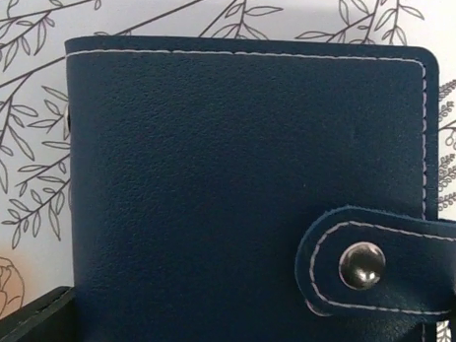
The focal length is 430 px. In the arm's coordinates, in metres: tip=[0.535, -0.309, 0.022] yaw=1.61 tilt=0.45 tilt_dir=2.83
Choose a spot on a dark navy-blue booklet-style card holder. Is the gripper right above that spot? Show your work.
Dark navy-blue booklet-style card holder: at (254, 154)
Where the gripper would land: (271, 309)
Error right in the picture ≈ -0.005 m
Error up in the picture ≈ 0.034 m
Picture right, in the arm's axes = (cos(yaw), sin(yaw)) = (cos(1.61), sin(1.61)) = (-0.039, 0.999)
Picture up, in the arm's axes = (-sin(yaw), cos(yaw)) = (-0.999, -0.039)
Move = error right · picture right + error up · picture up = -0.005 · (-0.039, 0.999) + 0.034 · (-0.999, -0.039) = (-0.034, -0.006) m
New position = tip + move = (0.535, -0.309) + (-0.034, -0.006) = (0.501, -0.315) m
Length of the move = √((-0.034)² + (-0.006)²) = 0.035 m
Lined up (within 0.02 m)? 0.035 ≥ 0.02, so no
